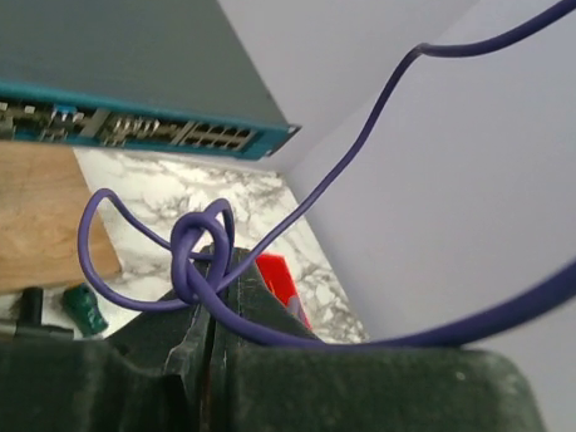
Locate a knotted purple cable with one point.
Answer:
[198, 249]

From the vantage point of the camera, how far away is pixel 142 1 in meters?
0.35

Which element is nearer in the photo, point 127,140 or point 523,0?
point 127,140

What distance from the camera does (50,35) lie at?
0.26 meters

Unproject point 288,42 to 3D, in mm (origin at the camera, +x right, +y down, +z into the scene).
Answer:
(-1, -262, 733)

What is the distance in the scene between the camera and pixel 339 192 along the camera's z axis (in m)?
1.02

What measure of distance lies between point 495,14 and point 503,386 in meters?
0.96

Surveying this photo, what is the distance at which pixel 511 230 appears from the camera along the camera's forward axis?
824 mm

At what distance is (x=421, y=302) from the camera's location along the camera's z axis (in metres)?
0.91

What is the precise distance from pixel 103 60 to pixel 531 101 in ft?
2.41

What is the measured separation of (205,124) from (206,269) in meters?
0.23

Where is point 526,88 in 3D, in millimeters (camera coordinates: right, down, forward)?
(385, -207, 817)

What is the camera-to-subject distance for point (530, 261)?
0.81 m

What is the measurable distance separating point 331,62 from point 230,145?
1.651ft

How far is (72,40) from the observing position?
0.27 m

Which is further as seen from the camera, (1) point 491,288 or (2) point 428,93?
(2) point 428,93

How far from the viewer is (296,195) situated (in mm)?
1080

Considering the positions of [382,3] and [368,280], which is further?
[368,280]
